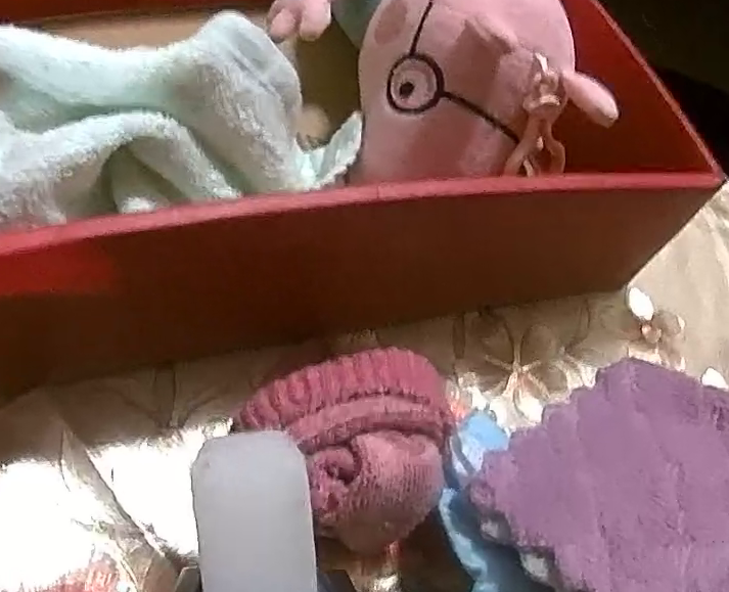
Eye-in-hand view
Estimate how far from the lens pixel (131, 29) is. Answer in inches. 11.7 inches
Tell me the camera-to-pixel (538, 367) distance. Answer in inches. 10.5 inches
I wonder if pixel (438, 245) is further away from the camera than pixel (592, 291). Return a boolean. False
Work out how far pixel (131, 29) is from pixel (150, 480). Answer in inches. 7.6 inches
